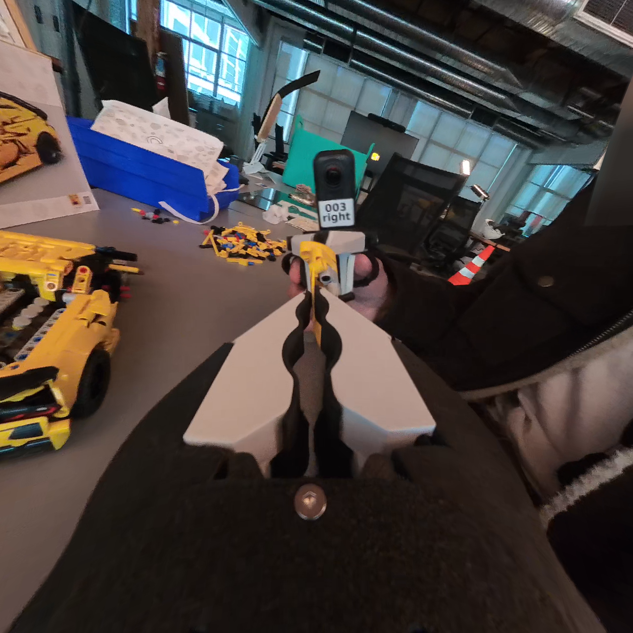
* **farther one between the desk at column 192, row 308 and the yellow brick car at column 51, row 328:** the desk
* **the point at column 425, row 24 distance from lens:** 383.0 cm
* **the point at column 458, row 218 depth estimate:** 342.0 cm
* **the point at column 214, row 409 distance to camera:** 7.1 cm
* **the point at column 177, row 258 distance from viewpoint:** 40.4 cm
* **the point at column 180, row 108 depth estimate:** 340.1 cm
